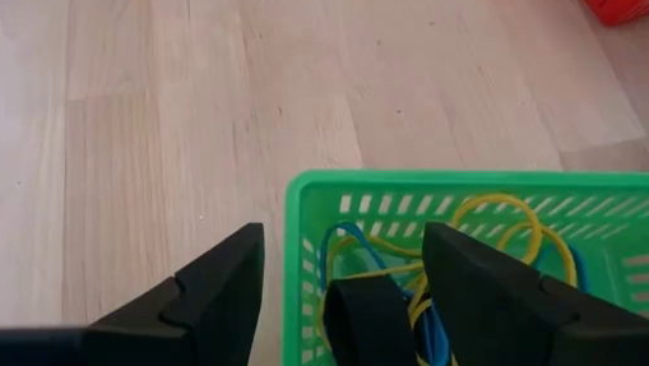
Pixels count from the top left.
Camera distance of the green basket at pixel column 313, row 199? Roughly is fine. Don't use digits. Fourteen centimetres.
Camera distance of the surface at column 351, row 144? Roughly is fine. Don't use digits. Twenty centimetres.
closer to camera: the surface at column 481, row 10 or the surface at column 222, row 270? The surface at column 222, row 270.
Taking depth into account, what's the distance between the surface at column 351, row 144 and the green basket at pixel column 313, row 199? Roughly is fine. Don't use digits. Seven centimetres.
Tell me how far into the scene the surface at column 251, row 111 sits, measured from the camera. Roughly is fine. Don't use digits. Twenty centimetres.
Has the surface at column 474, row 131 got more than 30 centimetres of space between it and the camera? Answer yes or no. No.
